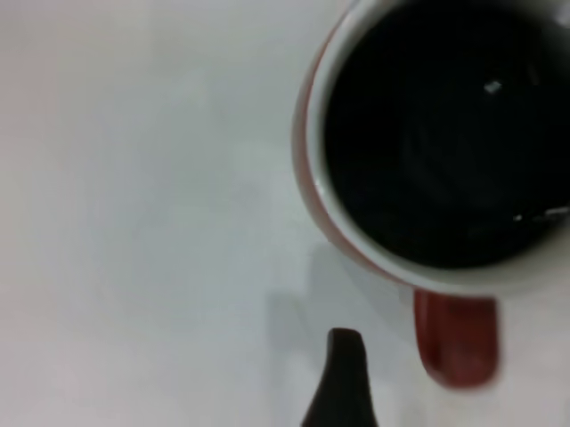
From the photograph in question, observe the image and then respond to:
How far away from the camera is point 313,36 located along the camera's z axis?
0.23 m

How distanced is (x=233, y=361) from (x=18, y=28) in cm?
18.3

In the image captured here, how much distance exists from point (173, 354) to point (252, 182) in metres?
0.09

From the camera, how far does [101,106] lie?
0.25 metres

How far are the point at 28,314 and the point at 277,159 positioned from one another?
0.14 metres

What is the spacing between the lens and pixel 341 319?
0.25 metres

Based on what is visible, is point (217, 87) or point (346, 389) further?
point (217, 87)

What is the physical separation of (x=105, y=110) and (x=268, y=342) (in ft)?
0.43

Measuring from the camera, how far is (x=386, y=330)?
9.84 inches

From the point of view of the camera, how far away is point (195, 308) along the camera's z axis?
0.840 feet

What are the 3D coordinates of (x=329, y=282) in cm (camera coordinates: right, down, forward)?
(2.3, 3.0, 24.9)

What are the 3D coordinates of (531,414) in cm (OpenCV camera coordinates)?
(11.4, 9.0, 24.9)

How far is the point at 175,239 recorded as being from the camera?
253 millimetres

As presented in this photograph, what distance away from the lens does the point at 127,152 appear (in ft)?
0.82

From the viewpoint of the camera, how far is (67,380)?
26.5cm

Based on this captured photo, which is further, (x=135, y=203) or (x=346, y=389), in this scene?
(x=135, y=203)

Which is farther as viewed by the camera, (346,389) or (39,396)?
(39,396)
